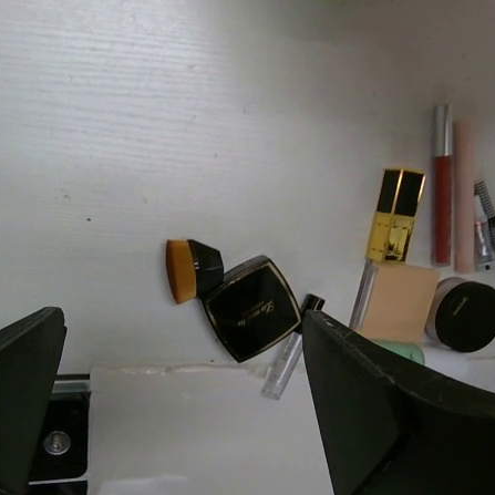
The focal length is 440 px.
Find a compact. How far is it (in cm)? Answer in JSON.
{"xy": [466, 315], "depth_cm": 36.3}
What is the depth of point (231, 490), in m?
0.38
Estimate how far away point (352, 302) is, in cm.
36.7
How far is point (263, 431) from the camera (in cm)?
37.2
